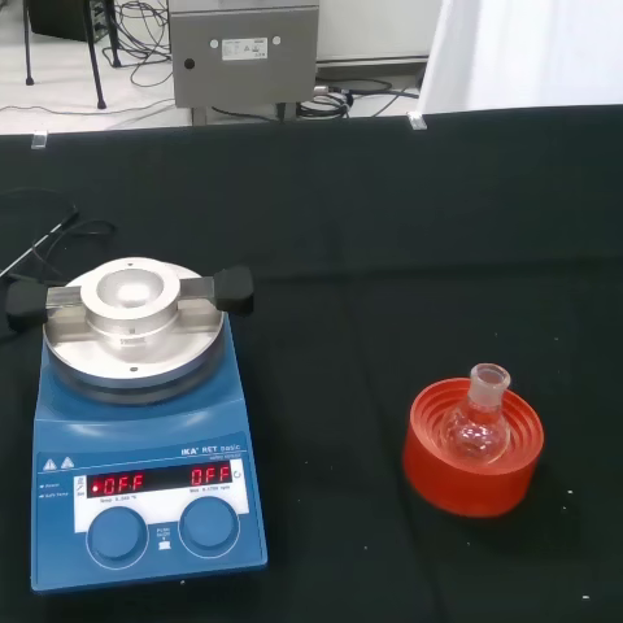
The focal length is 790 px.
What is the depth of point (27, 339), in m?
0.747
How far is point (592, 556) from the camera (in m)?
0.560
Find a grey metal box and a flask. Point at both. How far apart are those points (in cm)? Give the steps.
Grey metal box: pixel (243, 52), depth ≈ 229.3 cm
Flask: pixel (479, 422), depth ≈ 57.6 cm
Offset in the image plane ≈ 83.6 cm
Depth offset = 229.3 - 57.6 = 171.7 cm
Distance = sqrt(offset in the image plane^2 + depth offset^2) = sqrt(83.6^2 + 171.7^2) = 191.0 cm
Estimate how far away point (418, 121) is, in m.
1.060
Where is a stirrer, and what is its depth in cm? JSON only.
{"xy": [144, 439], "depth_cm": 57.5}
